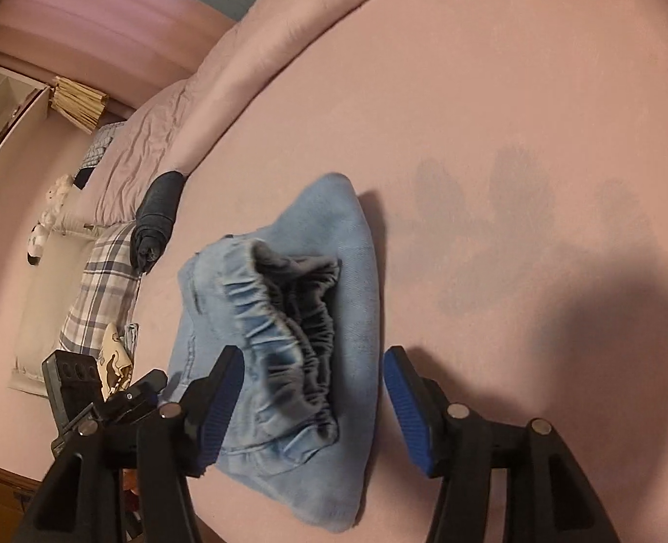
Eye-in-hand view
Looking through the camera, the waistband seen at <291, 333> is about 137 mm away.
The camera sees point <334, 143> at a depth of 242 mm.
From the viewpoint of this photo, point <481, 394> is 104 mm away.
The segment joining the waistband seen at <291, 333> and the rolled cloth seen at <156, 221> has a length of 561 mm.
Checking point <329, 450> against point <63, 208>, the farther from the camera turns out to be point <63, 208>.
The z-distance from the camera to the rolled cloth seen at <156, 221> is 550 mm.
Of the two, point <543, 206> and point <472, 426>, the farther is point <543, 206>.
